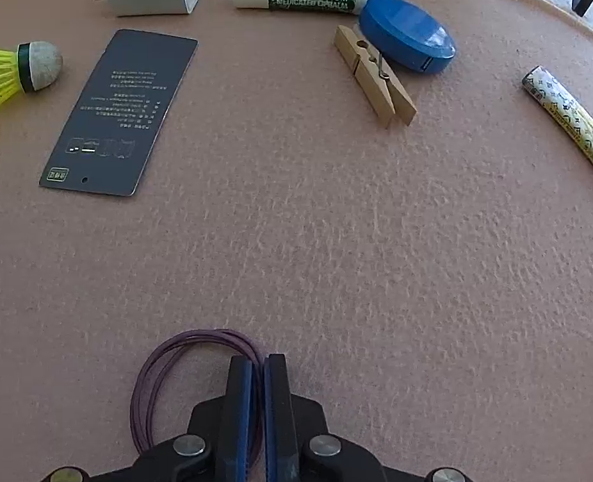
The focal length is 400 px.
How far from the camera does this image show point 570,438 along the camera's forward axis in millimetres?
120

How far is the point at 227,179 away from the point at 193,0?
12.0cm

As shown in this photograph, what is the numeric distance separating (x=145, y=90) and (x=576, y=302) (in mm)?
215

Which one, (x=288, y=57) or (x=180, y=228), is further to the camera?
(x=288, y=57)

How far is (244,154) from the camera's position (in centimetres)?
15.5

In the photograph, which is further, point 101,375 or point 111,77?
point 111,77

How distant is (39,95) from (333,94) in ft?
0.492

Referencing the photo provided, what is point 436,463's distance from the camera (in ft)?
0.384

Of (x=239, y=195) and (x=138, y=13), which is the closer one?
(x=239, y=195)

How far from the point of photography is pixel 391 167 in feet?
0.513

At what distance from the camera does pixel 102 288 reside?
0.133 meters

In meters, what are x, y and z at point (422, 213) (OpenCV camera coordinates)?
(0.049, -0.011, 0.150)

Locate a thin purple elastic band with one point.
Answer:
(159, 364)

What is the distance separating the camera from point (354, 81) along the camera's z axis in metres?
0.172

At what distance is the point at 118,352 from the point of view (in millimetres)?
125

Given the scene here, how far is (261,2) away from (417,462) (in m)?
0.219

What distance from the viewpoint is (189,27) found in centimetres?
18.3

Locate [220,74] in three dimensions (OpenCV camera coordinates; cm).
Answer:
(-3.4, -7.8, 17.1)
